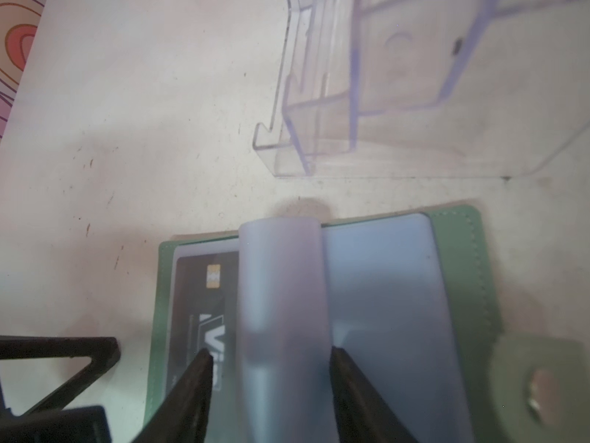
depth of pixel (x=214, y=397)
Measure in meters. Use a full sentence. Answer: Relative to the camera, pixel (x=214, y=397) sits at a depth of 0.118 m.
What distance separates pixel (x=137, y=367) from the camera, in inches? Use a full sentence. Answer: Measured from the camera, pixel (x=137, y=367) is 5.6 in away.
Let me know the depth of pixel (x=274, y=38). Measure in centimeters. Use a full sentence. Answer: The camera sees pixel (x=274, y=38) at a depth of 15.5 cm.
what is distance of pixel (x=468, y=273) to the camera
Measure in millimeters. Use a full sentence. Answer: From where the picture was taken, pixel (x=468, y=273) is about 95 mm away.
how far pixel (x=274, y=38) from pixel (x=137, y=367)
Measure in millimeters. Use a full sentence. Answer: The 3D distance between pixel (x=274, y=38) and pixel (x=137, y=367) comes to 209 mm.
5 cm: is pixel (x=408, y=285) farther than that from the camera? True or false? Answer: True.
